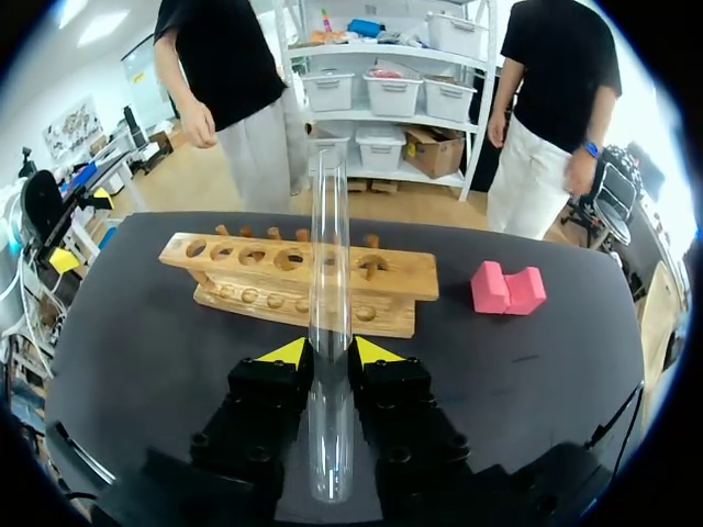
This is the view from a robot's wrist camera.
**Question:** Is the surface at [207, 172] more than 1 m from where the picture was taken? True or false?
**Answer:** true

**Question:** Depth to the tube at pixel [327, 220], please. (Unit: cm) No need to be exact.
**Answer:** That's 12 cm.

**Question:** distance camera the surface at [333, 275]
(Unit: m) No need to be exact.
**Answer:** 0.11 m from the camera.

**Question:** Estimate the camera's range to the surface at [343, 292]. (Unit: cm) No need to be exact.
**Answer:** Roughly 11 cm from the viewpoint.

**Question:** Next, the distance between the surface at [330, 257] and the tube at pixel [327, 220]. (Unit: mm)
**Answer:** Close to 24 mm.

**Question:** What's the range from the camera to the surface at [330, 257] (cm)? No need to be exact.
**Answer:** Maybe 11 cm.

